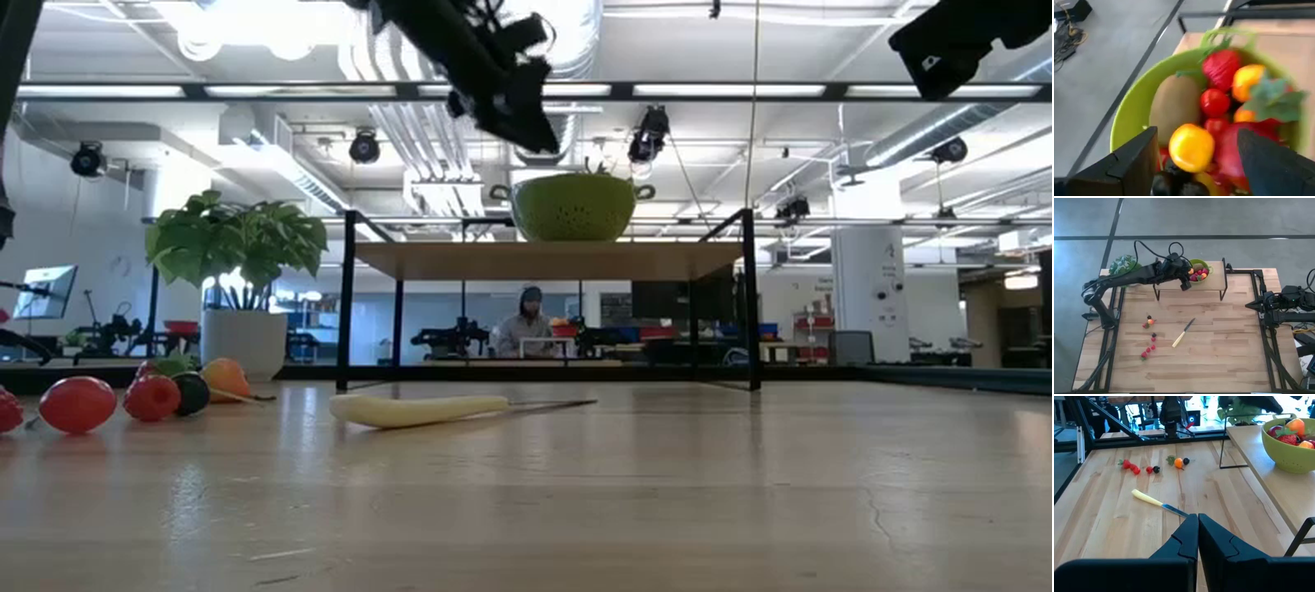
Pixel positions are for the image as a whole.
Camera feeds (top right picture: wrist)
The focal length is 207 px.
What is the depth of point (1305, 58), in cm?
23.8
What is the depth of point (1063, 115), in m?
1.965
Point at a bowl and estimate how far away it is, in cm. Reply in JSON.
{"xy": [1125, 117], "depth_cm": 19.3}
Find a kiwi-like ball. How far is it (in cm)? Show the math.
Position in the image: (1174, 108)
Edges: (1150, 109), (1199, 113)
Apparent span = sqrt((1199 - 1150)^2 + (113 - 109)^2) = 49 px
Physical span ≈ 4.3 cm
Distance = focal length * physical span / apparent span = 207 * 4.3 / 49 = 18.2 cm
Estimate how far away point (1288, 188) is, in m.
0.065
